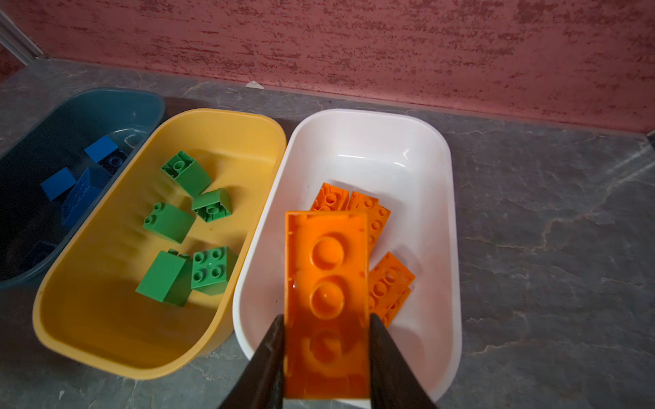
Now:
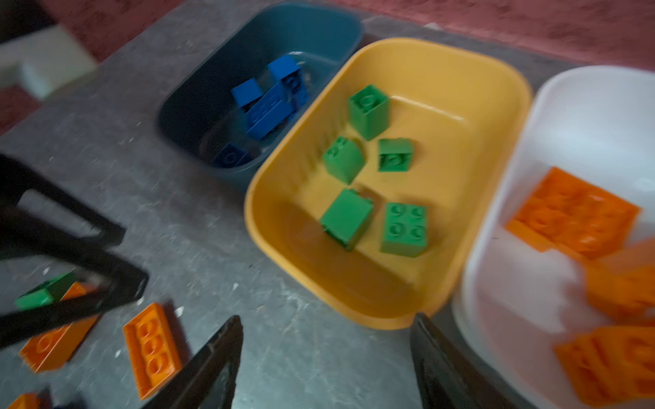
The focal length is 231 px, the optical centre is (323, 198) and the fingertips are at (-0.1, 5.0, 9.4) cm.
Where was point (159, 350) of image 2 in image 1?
out of view
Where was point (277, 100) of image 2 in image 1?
[87, 185]
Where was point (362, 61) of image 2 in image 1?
[165, 134]
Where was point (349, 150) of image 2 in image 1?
[170, 212]
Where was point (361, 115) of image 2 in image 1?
[173, 179]
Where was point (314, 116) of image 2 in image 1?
[118, 193]
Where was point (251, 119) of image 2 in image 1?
[68, 208]
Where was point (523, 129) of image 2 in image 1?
[280, 166]
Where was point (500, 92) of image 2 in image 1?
[276, 138]
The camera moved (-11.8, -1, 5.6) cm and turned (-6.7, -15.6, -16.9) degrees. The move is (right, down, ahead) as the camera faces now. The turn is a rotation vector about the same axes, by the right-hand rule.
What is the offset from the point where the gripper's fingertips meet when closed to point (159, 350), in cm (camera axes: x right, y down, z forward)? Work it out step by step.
Same point in image 1: out of view, so can't triangulate
Estimated depth ≈ 20.5 cm
Right of the camera ≈ -14.6 cm
Down from the camera ≈ 12.7 cm
Offset = (right, down, depth) - fingertips = (-14.6, 12.7, 20.5) - (-0.1, 5.0, 9.4) = (-14.5, 7.7, 11.1) cm
If I closed now, would that point be between the fingertips? no
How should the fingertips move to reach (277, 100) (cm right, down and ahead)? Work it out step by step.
Same point in image 1: (87, 185)
Lens distortion: small
Without the rotation = (87, 185) rotated by (6.7, 15.6, 16.9) degrees = (199, 114)
Disparity in x = 199 - 277 = -78 px
Pixels from centre = 199 - 323 = -124 px
Depth = (focal length × move right - pixels from centre × move ahead) / disparity = (231 × (-11.8) - (-124) × 5.6) / (-78) = (-2725.8 - (-694.4)) / (-78) = -2031.4 / (-78) = 26.0 cm
Right of the camera ≈ -5.3 cm
Down from the camera ≈ -10.4 cm
Offset = (right, down, depth) - fingertips = (-5.3, -10.4, 26.0) - (-0.1, 5.0, 9.4) = (-5.2, -15.4, 16.6) cm
If I closed now, would that point be between the fingertips? no
